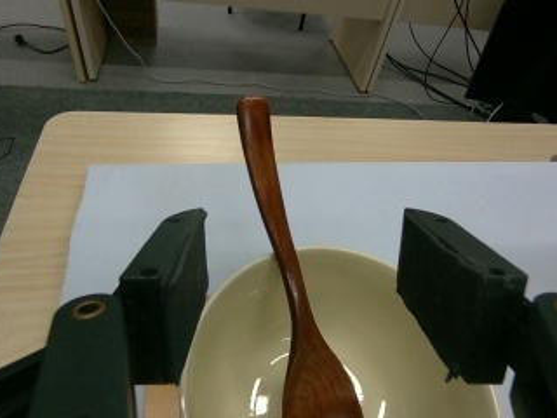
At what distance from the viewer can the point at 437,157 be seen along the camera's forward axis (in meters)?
0.398

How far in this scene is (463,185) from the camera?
13.45 inches

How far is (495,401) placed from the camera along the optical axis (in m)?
0.142

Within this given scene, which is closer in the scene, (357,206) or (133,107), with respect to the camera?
(357,206)

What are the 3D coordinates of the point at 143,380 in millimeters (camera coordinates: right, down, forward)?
(-27, 34, 74)

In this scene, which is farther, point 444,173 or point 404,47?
point 404,47

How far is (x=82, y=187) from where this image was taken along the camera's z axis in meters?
0.300

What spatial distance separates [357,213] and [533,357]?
0.236 meters

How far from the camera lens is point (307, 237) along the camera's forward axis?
27.5 cm

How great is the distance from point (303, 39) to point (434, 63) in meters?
0.736

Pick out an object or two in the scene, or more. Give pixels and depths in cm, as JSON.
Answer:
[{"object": "bowl", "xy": [390, 347], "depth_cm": 19.2}]

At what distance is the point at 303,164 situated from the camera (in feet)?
1.075

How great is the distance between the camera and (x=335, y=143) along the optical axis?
0.387 meters

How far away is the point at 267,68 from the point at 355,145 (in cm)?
153.1

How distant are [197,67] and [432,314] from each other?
1801mm

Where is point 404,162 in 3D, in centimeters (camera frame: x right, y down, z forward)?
(11.7, -4.3, 35.0)

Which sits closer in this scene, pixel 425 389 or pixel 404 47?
pixel 425 389

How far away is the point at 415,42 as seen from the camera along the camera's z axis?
2.237 m
